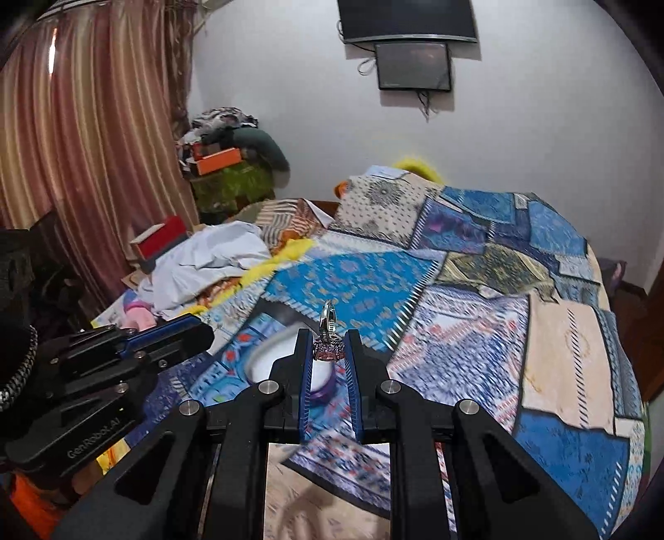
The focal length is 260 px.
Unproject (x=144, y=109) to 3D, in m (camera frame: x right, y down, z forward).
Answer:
(-1.239, -1.142, 1.161)

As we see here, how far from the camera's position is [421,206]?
24.70 inches

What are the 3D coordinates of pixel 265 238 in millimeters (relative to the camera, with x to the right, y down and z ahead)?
(-238, -152, 1033)

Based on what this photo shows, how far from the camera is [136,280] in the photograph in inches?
40.12

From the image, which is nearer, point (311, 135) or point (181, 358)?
point (181, 358)

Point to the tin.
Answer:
[269,357]

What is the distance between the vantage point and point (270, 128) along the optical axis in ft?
5.17

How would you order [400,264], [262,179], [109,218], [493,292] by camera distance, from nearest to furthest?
[493,292] → [400,264] → [109,218] → [262,179]

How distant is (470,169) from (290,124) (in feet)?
3.84

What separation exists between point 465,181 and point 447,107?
0.43 m

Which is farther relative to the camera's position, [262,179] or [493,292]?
[262,179]

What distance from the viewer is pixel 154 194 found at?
1.43m

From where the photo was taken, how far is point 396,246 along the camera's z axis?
0.58 m

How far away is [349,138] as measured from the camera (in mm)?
1404

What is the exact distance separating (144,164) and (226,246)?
117.0 cm

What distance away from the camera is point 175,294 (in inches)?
26.51

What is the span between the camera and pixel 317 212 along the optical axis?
41.68 inches

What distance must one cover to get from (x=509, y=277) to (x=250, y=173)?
1.58 meters
